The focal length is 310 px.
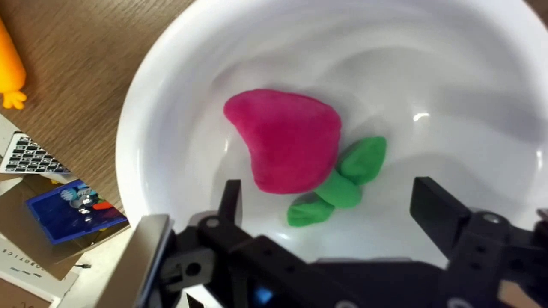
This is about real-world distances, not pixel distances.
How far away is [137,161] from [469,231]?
0.138m

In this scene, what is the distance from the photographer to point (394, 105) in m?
0.184

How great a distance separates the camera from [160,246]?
0.099m

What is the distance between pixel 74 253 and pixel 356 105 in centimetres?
92.2

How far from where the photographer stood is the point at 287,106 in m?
0.173

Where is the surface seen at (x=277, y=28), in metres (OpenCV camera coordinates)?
(0.001, -0.060, 0.148)

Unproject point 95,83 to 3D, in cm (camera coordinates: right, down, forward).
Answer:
(-11.4, -4.6, 20.0)

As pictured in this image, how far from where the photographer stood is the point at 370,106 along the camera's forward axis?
18.8 cm

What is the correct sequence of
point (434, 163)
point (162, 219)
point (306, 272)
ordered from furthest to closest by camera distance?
point (434, 163)
point (162, 219)
point (306, 272)

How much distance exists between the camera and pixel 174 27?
120 mm

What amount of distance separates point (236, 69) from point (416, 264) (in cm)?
12.4

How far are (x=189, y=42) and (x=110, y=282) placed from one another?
89 millimetres

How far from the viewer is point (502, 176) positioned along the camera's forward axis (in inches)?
6.00

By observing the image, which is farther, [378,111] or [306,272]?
[378,111]

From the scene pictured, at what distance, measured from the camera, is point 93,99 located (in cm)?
20.5

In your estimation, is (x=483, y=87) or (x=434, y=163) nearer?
(x=483, y=87)

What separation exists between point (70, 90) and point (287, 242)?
176 millimetres

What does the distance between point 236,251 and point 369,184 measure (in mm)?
137

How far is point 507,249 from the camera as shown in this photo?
96 mm

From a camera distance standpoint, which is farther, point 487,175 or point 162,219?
point 487,175

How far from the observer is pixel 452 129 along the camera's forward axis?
0.561 feet

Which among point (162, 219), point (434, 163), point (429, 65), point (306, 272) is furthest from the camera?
point (434, 163)

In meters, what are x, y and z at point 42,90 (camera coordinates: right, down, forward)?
(-0.150, -0.042, 0.203)
